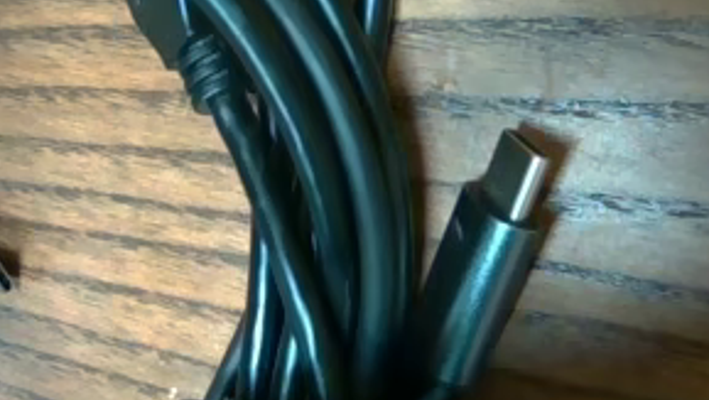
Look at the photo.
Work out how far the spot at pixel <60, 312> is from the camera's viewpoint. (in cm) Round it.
The spot at pixel <60, 312> sits about 13 cm away.
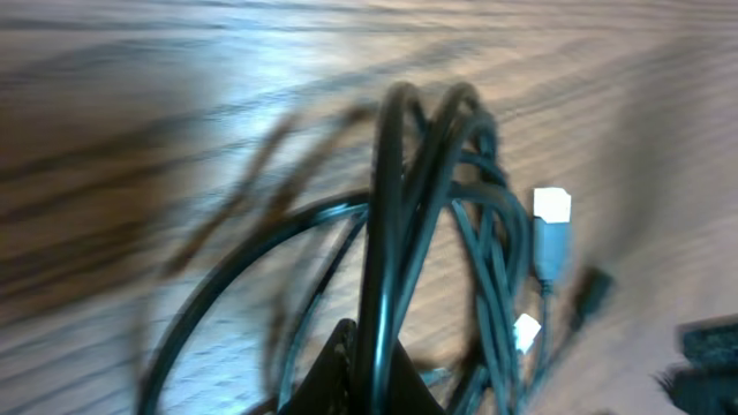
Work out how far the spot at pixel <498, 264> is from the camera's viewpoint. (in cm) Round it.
The spot at pixel <498, 264> sits about 15 cm away.
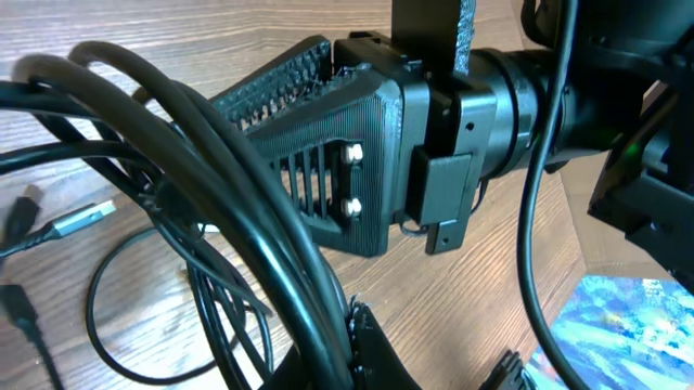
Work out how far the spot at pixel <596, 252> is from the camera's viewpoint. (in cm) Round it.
The spot at pixel <596, 252> sits about 86 cm away.
